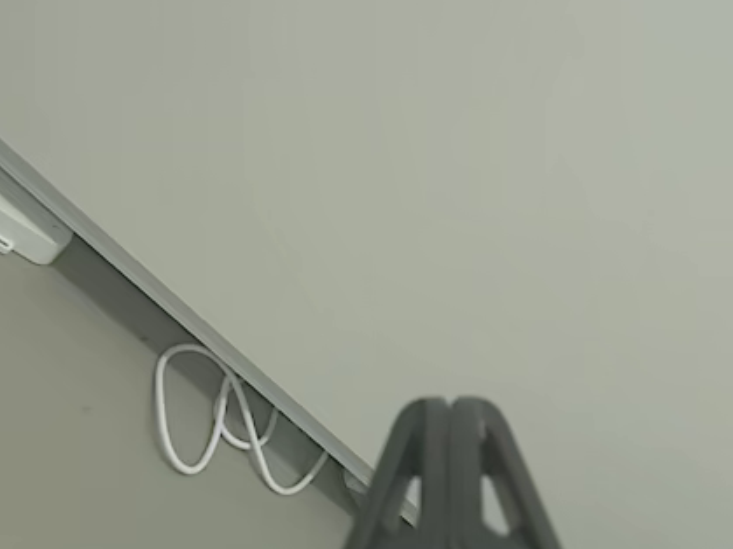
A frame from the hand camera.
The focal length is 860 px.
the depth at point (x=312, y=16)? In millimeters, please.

Approx. 656 millimeters.

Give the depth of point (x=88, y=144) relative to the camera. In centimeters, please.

Approx. 74.0 centimeters.

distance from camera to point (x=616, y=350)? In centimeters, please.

Approx. 73.7 centimeters.

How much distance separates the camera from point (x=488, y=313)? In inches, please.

Approx. 29.2 inches.

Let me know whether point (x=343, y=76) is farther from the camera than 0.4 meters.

Yes.

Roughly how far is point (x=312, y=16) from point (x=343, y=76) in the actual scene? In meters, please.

Approx. 0.047 meters.

